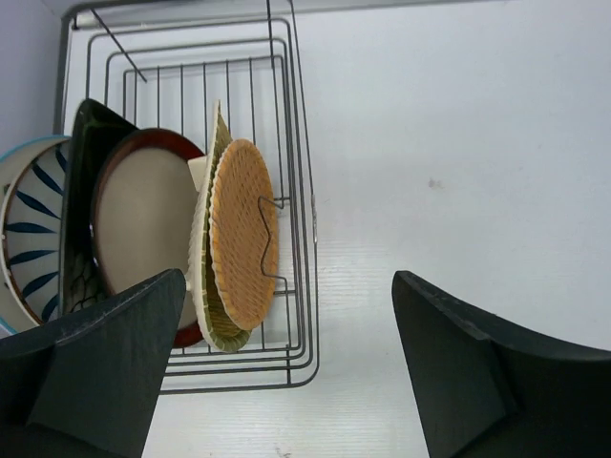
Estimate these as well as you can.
the cream plate near 142,224 distance from viewpoint: 13 inches
the cream plate near 142,224 → the yellow-green plate near 217,320 length: 4 inches
camera distance difference the orange plate near 243,233 vs the dark plate near 84,218: 3 inches
real distance the rack near 309,286 to the white plate near 29,229: 11 inches
